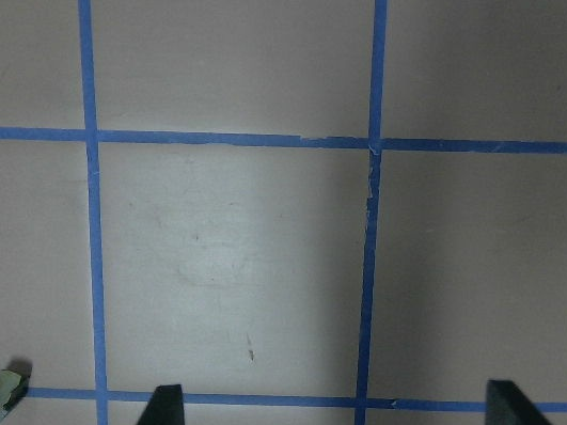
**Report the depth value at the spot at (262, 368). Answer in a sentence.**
That's 45.5cm.

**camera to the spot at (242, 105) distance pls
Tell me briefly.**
41.5cm.

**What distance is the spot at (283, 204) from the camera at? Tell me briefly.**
Looks like 42.8cm.

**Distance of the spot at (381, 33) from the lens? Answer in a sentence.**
Its depth is about 40.3cm.

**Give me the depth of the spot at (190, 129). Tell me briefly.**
42.0cm from the camera.

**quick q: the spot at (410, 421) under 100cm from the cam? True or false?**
True.

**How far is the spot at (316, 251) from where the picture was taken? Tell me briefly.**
Roughly 43.5cm from the viewpoint.

